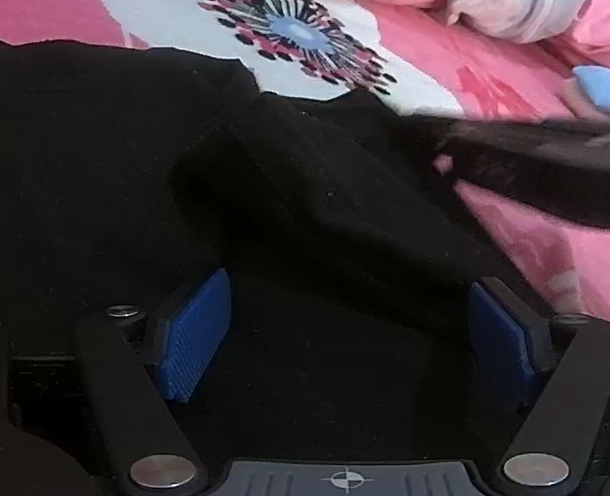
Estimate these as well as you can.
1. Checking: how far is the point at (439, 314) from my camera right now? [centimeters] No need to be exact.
Maybe 16cm.
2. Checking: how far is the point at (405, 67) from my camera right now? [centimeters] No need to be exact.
Maybe 41cm.
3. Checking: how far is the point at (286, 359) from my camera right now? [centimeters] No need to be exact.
Maybe 15cm.
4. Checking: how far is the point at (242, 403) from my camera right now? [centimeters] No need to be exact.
Maybe 14cm.
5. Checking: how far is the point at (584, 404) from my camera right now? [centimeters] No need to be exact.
Maybe 8cm.
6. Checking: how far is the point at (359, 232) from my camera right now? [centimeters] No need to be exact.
Maybe 16cm.
